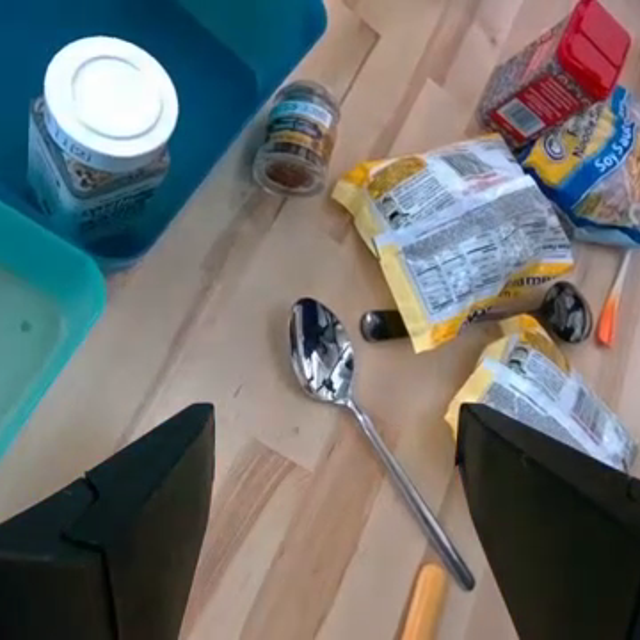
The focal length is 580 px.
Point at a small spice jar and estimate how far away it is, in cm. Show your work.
Position in the image: (290, 162)
Endpoints: (285, 193), (308, 82)
Size in pixels = sqrt((308 - 285)^2 + (193 - 82)^2) = 113 px
Real size: about 6.2 cm
Depth = focal length * real size / size in pixels = 580 * 6.2 / 113 = 31.8 cm
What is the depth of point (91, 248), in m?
0.28
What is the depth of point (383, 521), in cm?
33.1
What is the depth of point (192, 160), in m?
0.32
